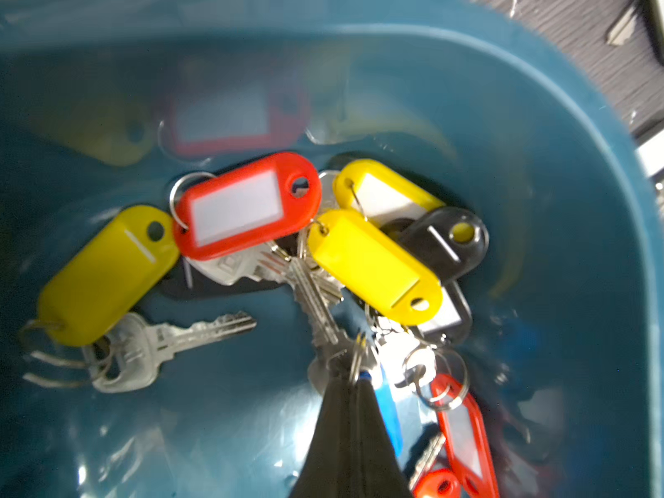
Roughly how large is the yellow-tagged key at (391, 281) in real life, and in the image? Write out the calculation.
True span ≈ 4.3 cm
Endpoints: (321, 225), (434, 315)
Span in the image = √((434 − 321)² + (315 − 225)²) = 144 px
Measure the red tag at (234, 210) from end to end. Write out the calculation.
True span ≈ 4.7 cm
Endpoints: (173, 231), (319, 181)
Span in the image = √((319 − 173)² + (231 − 181)²) = 154 px
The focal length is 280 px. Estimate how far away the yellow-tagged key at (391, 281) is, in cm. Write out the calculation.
Depth = focal length × true span ÷ span in the image = 280 × 4.3 ÷ 144 = 8.4 cm
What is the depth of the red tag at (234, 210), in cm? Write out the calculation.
Depth = focal length × true span ÷ span in the image = 280 × 4.7 ÷ 154 = 8.5 cm
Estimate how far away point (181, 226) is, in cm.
8.4
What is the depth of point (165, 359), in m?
0.094
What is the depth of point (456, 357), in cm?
10.3
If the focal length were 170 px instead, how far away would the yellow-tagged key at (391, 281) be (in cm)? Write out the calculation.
Depth = focal length × true span ÷ span in the image = 170 × 4.3 ÷ 144 = 5.1 cm
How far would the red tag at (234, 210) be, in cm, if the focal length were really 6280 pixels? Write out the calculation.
Depth = focal length × true span ÷ span in the image = 6280 × 4.7 ÷ 154 = 191.7 cm
